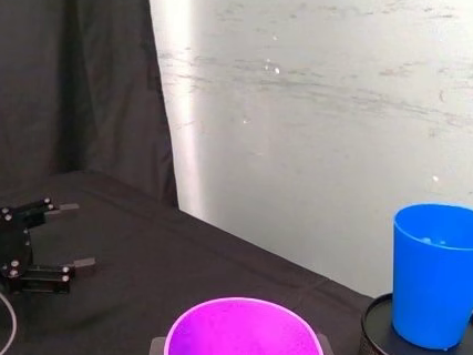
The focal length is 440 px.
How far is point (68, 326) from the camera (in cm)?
46.4
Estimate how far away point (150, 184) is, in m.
1.033
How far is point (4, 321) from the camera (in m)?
0.474
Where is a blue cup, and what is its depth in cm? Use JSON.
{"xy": [450, 254], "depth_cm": 24.5}
